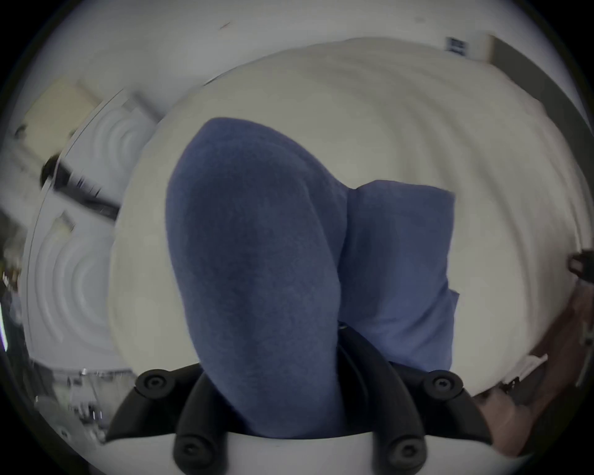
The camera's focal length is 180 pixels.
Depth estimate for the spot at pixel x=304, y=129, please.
22.6cm.
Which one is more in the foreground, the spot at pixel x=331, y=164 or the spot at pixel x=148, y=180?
The spot at pixel x=331, y=164.
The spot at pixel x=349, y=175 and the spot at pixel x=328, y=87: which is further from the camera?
The spot at pixel x=328, y=87.
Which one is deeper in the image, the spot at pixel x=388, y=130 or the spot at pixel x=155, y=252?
The spot at pixel x=155, y=252.
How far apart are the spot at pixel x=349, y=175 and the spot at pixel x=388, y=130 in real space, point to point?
9.9cm.
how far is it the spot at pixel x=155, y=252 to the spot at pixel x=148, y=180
23.9cm.
